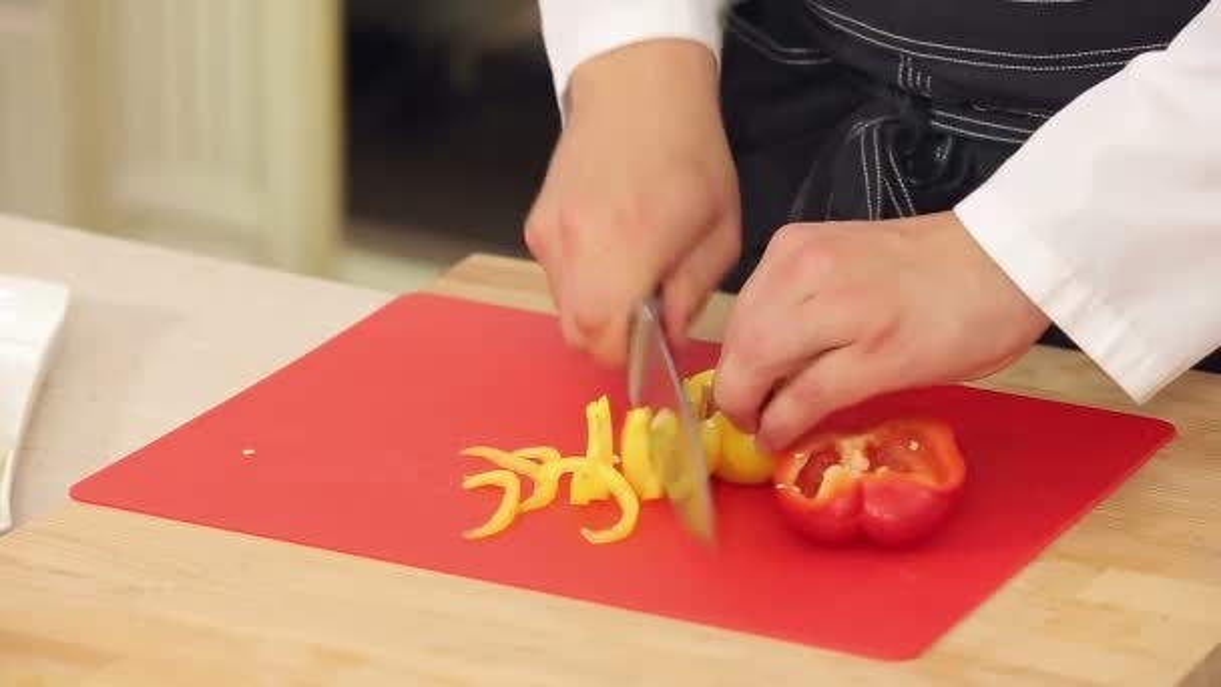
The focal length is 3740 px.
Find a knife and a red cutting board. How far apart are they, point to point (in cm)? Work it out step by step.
Knife: pixel (671, 396), depth ≈ 165.5 cm
Red cutting board: pixel (531, 392), depth ≈ 179.0 cm
Offset in the image plane ≈ 6.5 cm
Depth offset = 179.0 − 165.5 = 13.5 cm
Distance = √(offset in the image plane² + depth offset²) = √(6.5² + 13.5²) = 15.0 cm
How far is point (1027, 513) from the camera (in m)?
1.663
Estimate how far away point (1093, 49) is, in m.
1.805
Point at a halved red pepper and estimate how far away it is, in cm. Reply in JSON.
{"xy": [872, 483], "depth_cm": 163.1}
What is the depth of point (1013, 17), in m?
1.817
